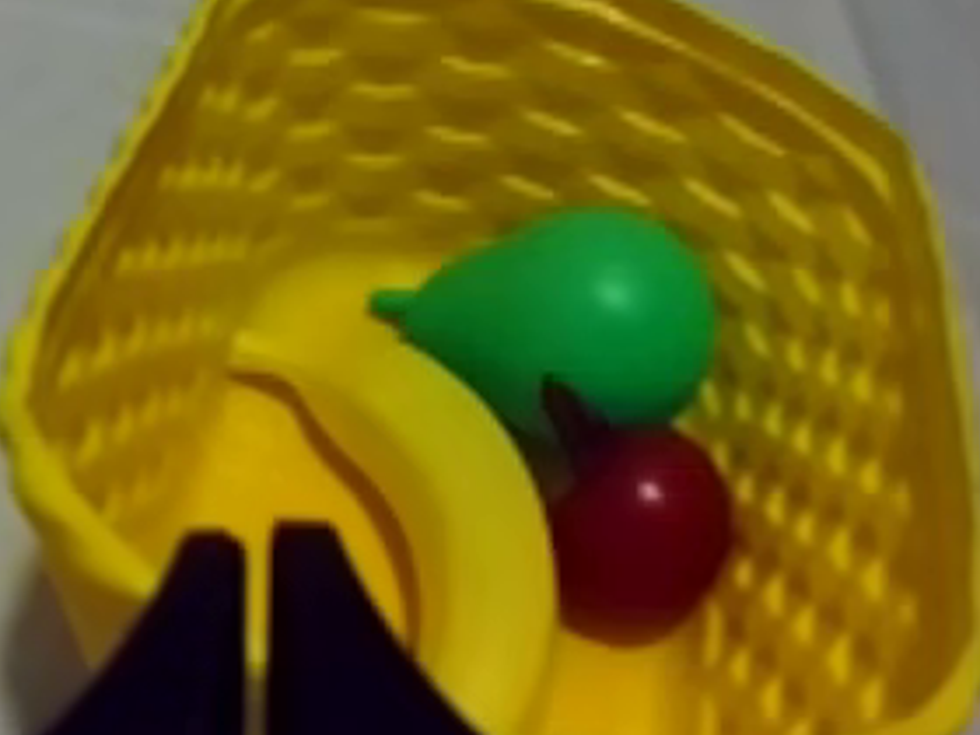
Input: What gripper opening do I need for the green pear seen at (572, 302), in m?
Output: Looks like 0.064 metres.
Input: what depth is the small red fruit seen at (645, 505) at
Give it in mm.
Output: I'd say 301 millimetres.
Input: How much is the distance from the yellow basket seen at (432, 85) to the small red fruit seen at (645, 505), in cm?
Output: 12.4 centimetres
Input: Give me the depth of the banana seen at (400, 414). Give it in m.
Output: Depth: 0.320 metres.
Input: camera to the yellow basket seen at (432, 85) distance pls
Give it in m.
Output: Looks like 0.356 metres.
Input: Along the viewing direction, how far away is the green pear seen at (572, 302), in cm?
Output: Maybe 31.6 centimetres.
